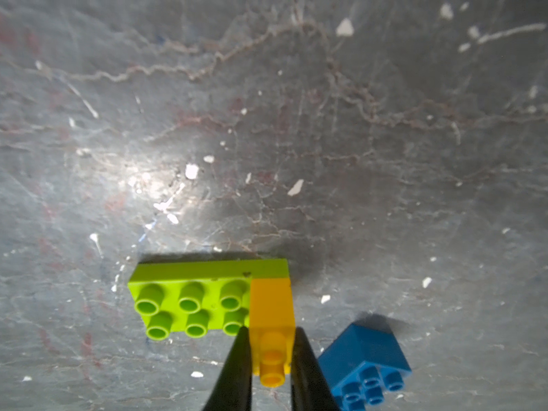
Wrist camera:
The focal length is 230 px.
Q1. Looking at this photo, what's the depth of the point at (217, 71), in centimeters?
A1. Roughly 6.4 cm.

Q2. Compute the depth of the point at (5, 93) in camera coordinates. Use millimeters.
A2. Around 64 mm.

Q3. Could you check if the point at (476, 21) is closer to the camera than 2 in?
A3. No.

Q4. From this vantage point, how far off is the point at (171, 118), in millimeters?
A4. The depth is 70 mm.

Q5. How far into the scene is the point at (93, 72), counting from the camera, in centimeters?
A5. Approximately 6.3 cm.

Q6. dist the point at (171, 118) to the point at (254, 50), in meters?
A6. That's roughly 0.030 m.

